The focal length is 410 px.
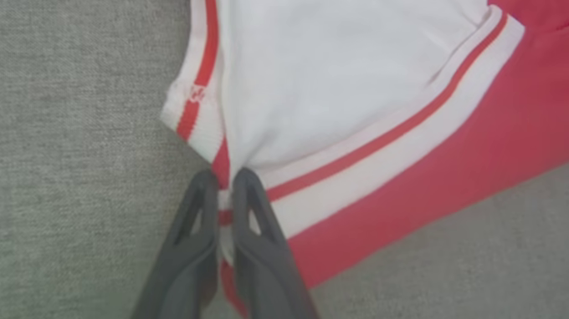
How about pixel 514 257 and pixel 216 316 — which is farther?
pixel 514 257

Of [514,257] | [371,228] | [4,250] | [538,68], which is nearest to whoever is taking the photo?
[4,250]

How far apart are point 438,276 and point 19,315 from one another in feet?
0.473

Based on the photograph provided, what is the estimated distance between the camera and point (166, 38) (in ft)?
0.496

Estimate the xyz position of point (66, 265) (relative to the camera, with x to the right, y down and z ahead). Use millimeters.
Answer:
(-66, 32, 118)

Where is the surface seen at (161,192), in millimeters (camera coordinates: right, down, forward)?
(-41, 11, 133)

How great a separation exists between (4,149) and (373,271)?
0.133 m

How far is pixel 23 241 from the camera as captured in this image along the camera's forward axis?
0.116 meters

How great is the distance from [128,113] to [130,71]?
17mm

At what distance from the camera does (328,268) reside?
5.74 inches

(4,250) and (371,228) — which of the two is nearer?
(4,250)

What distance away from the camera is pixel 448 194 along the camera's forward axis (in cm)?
17.0

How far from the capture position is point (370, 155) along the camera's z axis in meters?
0.151

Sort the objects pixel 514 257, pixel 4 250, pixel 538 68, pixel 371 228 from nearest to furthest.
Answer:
pixel 4 250 < pixel 371 228 < pixel 514 257 < pixel 538 68

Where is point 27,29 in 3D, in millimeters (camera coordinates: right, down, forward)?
(-91, -46, 135)

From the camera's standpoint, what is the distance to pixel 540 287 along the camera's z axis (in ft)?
0.585

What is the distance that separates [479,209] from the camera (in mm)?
177

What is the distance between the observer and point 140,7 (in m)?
0.152

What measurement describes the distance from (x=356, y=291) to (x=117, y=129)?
3.98 inches

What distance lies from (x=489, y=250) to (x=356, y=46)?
0.098m

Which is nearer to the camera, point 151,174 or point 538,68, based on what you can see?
point 151,174

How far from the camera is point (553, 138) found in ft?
0.647

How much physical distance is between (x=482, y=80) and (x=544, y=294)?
0.303 feet
